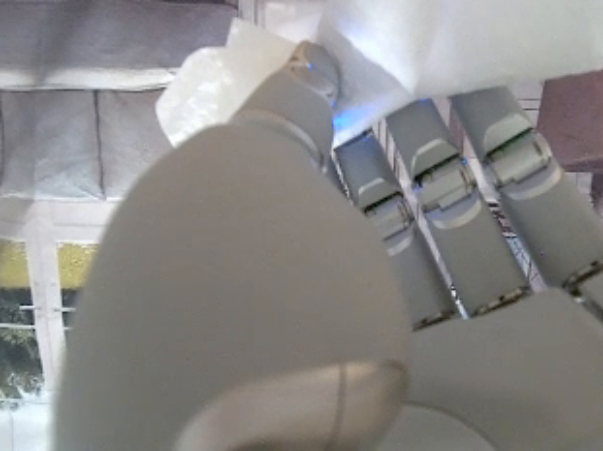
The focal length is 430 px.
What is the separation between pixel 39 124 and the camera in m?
0.704

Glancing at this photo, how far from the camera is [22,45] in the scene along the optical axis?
0.713 m

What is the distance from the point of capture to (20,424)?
0.824 metres

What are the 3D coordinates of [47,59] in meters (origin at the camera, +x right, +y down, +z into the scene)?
(-0.362, -0.226, 0.695)

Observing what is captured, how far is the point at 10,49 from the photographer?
71.9cm

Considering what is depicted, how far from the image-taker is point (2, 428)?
0.835 m

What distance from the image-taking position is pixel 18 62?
0.718 meters

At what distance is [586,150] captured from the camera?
627 millimetres

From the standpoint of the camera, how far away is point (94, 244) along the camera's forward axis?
0.724m

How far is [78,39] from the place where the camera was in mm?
668
